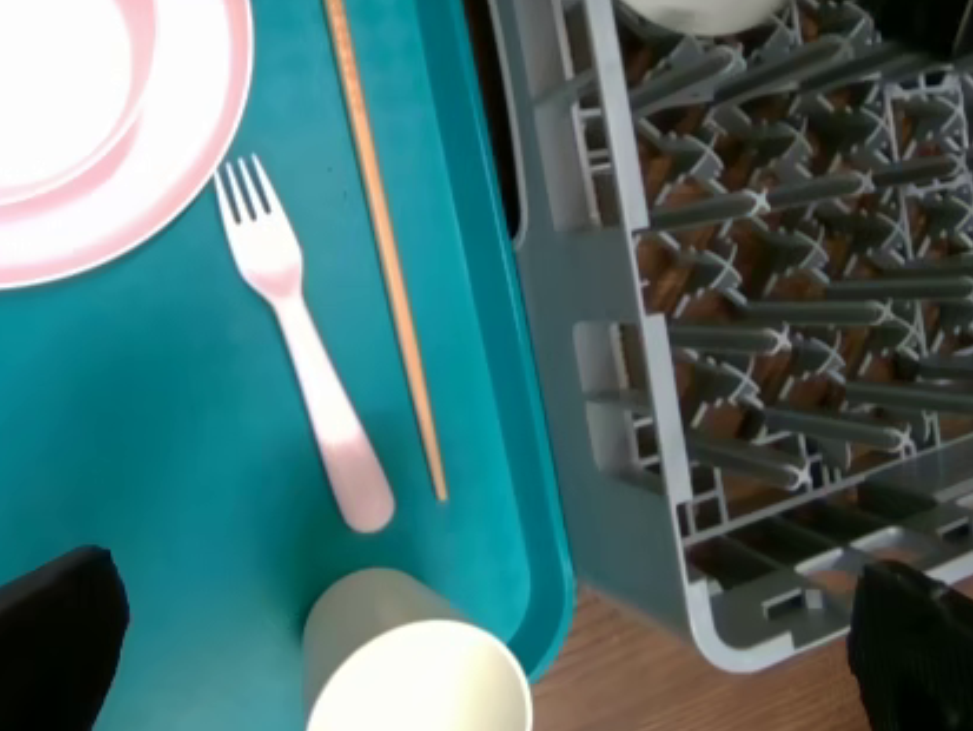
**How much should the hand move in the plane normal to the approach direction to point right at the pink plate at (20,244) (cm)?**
16.7 left and 2.4 down

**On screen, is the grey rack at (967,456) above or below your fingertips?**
above

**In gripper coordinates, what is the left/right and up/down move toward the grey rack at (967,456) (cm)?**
24.6 right and 16.4 down

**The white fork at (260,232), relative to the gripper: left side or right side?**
left

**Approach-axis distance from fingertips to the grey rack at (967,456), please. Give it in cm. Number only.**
24.9

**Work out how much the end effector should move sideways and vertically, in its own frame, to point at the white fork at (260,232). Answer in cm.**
9.0 left and 3.0 down

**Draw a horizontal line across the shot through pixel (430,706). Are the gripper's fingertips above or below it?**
above

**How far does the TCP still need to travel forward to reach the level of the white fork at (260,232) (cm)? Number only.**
21.3

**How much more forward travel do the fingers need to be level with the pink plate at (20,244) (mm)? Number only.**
183

